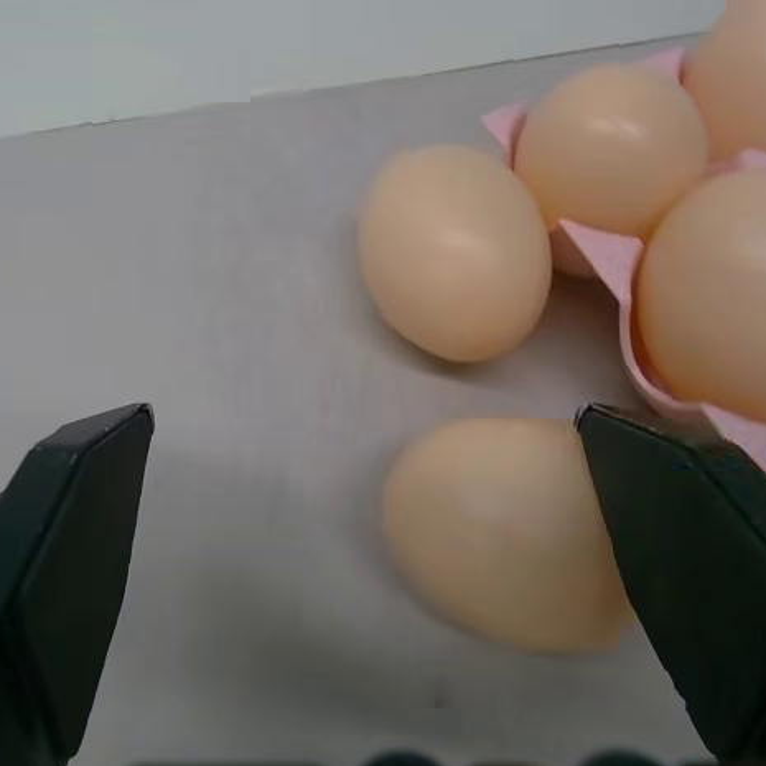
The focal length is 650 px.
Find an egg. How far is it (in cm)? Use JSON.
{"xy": [495, 531], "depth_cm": 10.0}
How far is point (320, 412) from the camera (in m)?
0.139
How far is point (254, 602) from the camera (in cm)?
11.5
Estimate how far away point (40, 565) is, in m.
0.062
